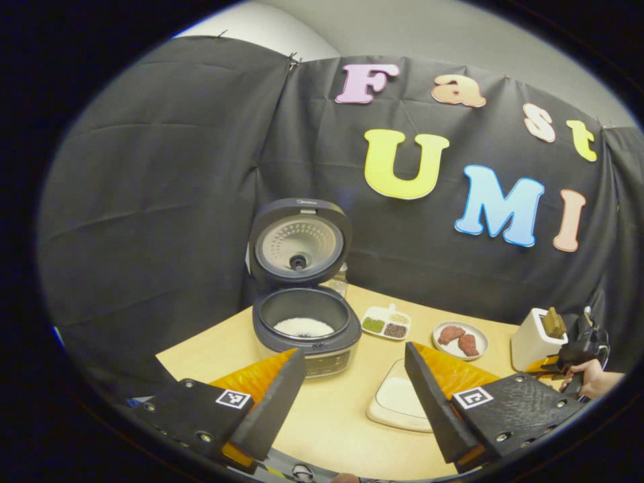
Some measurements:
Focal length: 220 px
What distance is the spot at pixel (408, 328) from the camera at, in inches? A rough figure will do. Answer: 25 inches.
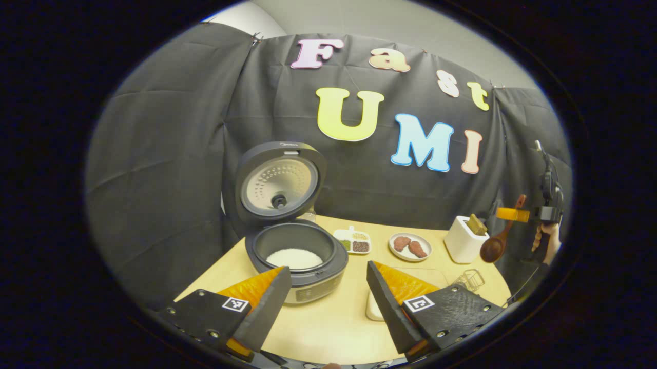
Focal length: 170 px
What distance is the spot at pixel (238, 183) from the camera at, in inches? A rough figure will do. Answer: 13 inches.
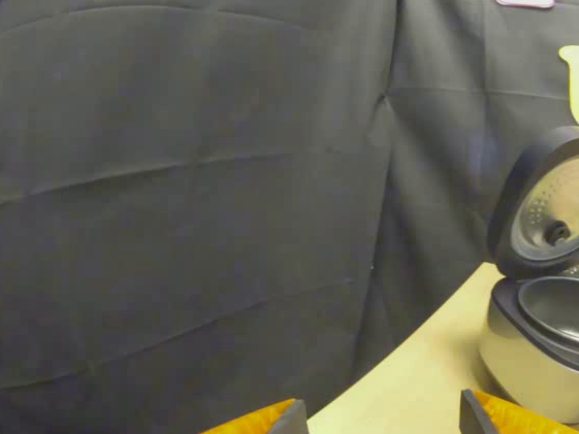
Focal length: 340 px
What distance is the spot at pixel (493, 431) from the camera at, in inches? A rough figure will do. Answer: 3 inches.
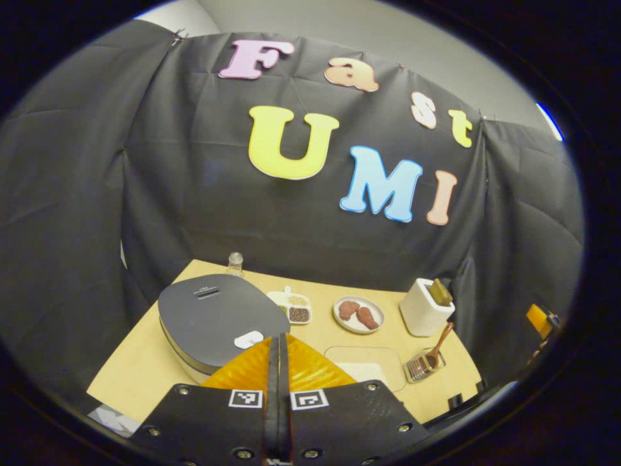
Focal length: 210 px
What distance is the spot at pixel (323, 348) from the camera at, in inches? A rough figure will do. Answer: 21 inches.
